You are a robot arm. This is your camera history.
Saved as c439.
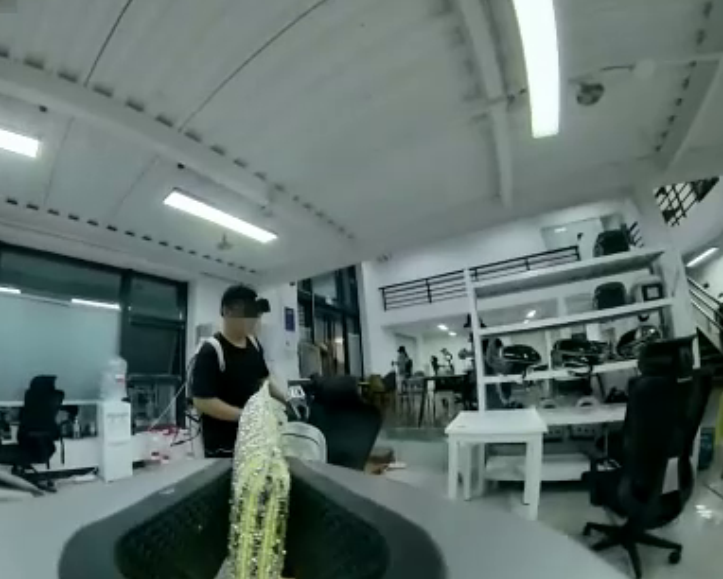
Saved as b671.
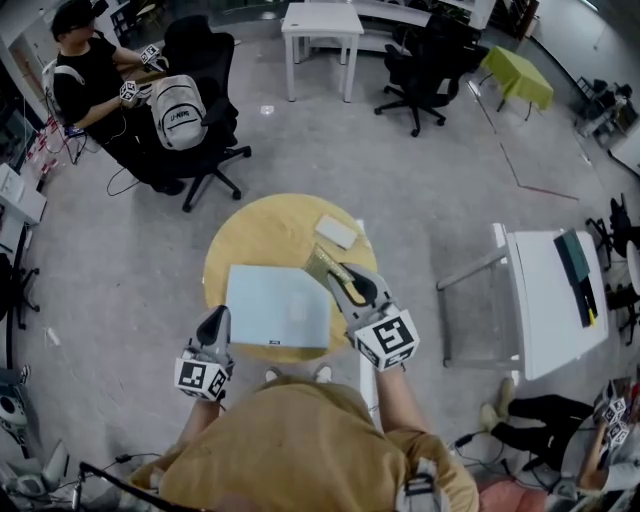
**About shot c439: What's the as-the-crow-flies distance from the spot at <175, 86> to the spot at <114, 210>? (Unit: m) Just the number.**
1.91

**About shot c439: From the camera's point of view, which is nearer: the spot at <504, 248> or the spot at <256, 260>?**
spot at <256, 260>

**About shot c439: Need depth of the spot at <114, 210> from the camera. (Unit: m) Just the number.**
2.44

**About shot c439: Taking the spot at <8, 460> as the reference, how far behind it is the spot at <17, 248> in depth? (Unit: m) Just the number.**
0.94

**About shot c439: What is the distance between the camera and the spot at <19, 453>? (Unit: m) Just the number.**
1.06

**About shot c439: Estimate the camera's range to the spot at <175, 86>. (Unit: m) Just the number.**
1.47

